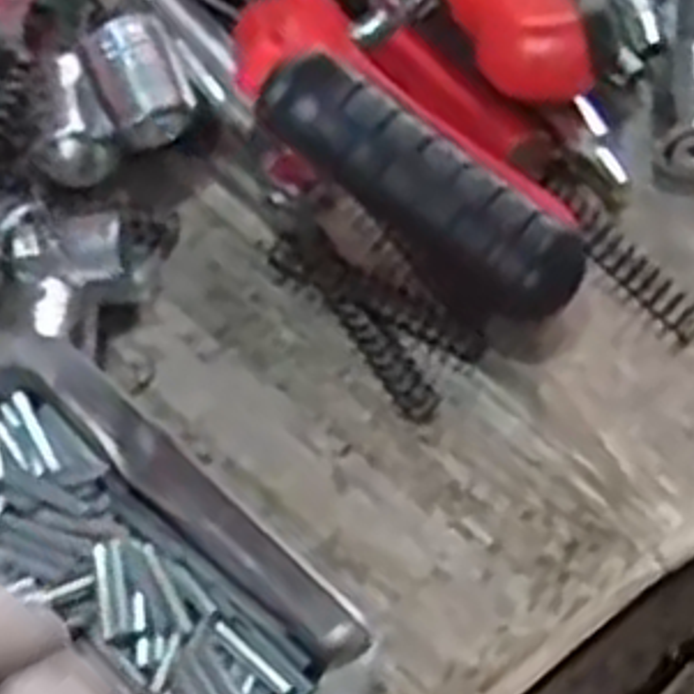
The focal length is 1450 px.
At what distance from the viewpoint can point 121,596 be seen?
0.417m

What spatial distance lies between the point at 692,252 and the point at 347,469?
0.421 feet

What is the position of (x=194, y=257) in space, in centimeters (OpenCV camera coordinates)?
(-4.9, -2.8, 49.1)

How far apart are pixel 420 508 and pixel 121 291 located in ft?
0.406

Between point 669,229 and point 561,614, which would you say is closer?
point 561,614

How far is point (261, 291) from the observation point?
0.480 metres

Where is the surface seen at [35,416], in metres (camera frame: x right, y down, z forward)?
(-0.091, 0.021, 0.446)

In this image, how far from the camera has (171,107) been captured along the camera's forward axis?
1.608 ft

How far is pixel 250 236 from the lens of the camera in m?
0.494

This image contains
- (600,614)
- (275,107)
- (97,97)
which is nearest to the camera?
(600,614)

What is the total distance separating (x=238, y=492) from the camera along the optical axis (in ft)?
1.468

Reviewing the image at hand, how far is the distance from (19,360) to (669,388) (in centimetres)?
19.2

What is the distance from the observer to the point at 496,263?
1.433 feet

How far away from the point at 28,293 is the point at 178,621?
0.119 m

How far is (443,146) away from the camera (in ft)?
1.419

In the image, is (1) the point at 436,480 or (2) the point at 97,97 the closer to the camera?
(1) the point at 436,480

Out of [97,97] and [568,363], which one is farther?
[97,97]

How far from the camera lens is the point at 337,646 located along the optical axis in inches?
14.89

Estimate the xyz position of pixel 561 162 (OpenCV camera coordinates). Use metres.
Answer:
(0.070, -0.059, 0.478)

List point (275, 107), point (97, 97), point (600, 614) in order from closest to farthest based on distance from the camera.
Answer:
point (600, 614)
point (275, 107)
point (97, 97)

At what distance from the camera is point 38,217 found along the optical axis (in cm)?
47.4

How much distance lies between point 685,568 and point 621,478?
0.034 meters

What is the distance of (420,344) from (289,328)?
1.75 inches
